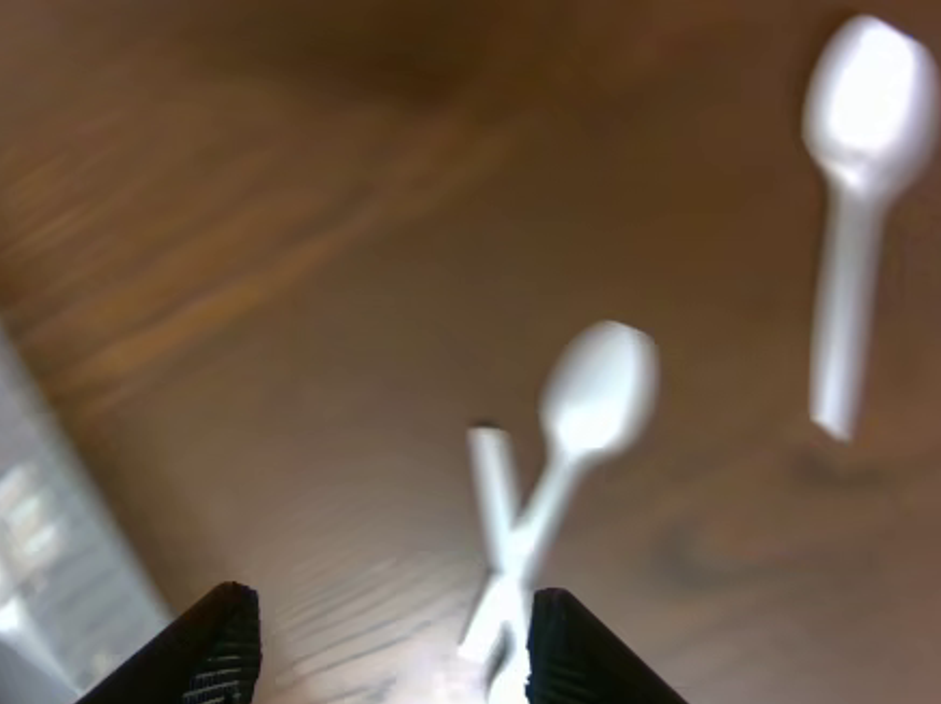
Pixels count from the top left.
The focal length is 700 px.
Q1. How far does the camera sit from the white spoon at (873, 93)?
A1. ~11.7 inches

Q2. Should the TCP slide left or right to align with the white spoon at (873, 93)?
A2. right

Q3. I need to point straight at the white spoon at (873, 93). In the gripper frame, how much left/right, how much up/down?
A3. right by 8.1 inches, up by 2.4 inches

